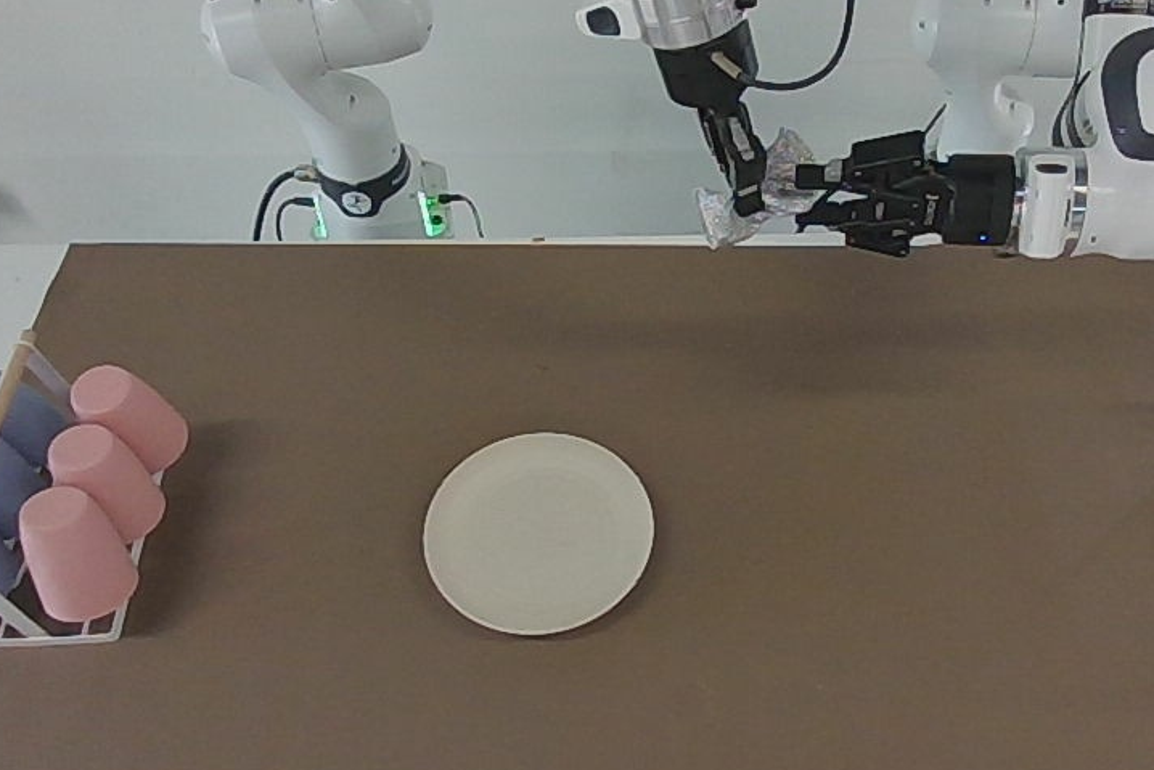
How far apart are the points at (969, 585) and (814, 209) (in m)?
0.409
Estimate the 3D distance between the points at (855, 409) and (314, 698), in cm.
63.0
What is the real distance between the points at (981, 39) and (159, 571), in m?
1.046
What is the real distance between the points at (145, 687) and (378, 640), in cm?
21.0
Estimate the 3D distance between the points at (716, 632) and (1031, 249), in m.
0.448
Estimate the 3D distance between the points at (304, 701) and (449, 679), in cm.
13.0
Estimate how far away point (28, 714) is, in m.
0.884
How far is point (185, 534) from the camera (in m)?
0.992
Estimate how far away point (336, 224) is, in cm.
133.9
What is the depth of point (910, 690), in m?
0.917
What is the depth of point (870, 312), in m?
1.189
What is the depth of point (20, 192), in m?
1.909
